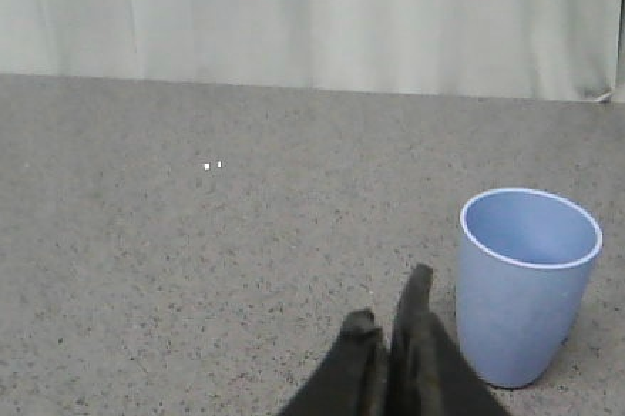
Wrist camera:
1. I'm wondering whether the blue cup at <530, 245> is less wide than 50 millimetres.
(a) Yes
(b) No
(b) No
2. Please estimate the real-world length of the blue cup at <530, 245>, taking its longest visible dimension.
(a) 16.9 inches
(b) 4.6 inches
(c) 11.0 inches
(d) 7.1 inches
(b) 4.6 inches
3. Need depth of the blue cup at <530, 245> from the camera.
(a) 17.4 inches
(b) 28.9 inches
(a) 17.4 inches
